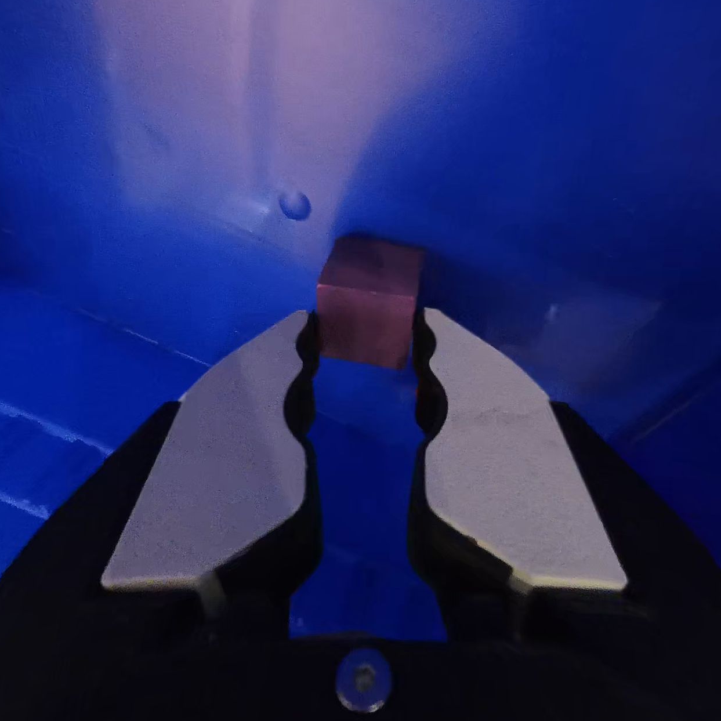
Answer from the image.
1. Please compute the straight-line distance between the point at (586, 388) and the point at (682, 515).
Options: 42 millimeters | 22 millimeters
42 millimeters
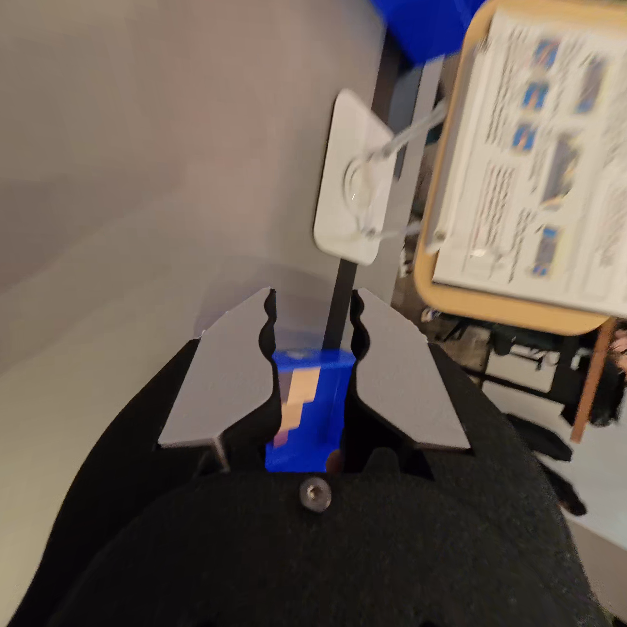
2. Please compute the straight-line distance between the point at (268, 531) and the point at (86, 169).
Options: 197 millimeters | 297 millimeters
297 millimeters
